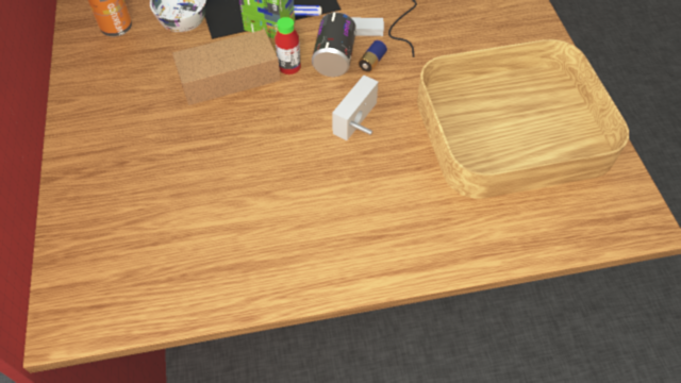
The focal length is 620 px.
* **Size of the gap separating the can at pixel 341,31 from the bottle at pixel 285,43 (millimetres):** 25 millimeters
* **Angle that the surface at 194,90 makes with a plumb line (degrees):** 0 degrees
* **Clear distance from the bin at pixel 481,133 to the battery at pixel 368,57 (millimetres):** 101 millimeters
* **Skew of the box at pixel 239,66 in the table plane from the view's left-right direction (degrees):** 21 degrees
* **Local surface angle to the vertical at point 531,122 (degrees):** 90 degrees
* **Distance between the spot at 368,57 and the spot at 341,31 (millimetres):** 73 millimeters
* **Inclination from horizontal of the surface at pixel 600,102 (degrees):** 90 degrees
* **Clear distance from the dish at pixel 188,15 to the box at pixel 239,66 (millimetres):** 104 millimeters
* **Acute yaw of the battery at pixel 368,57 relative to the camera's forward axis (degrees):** 30 degrees
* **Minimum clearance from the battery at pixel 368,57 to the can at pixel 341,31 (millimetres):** 16 millimeters
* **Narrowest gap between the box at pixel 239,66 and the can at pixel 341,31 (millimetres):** 63 millimeters
